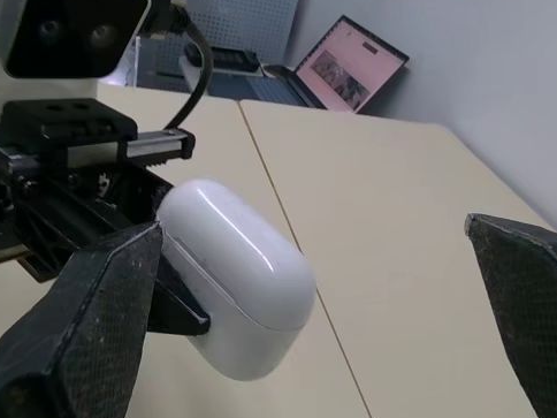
the point at column 233, row 285 ↔ the point at column 143, row 273 distance (inches) ... 0.9
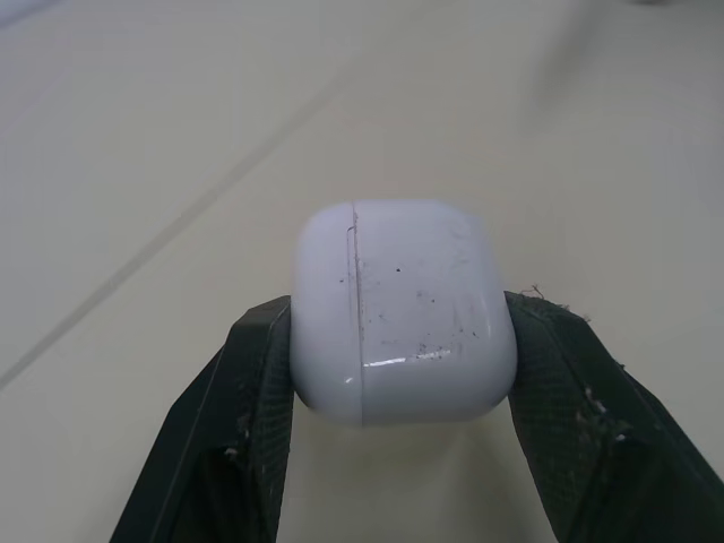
the point at column 356, row 401 ↔ the point at column 263, row 318 distance (inches) ... 0.9
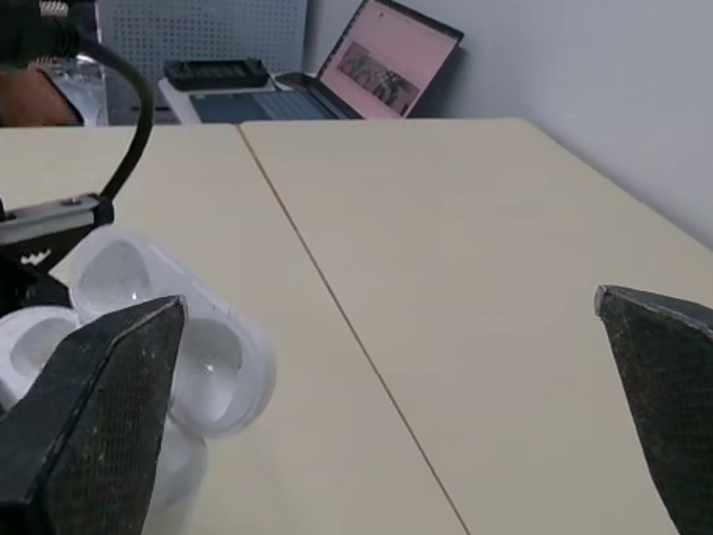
the point at column 340, row 78 ↔ the point at column 89, row 333 distance (inches) ... 42.4
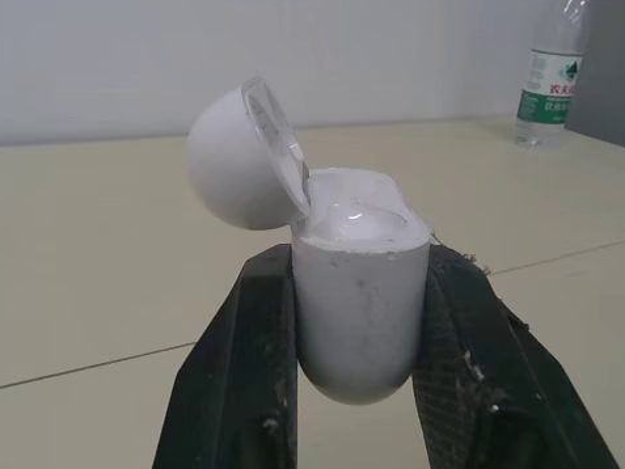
the point at column 548, row 364 ↔ the point at column 240, row 96 distance (inches) ... 2.1
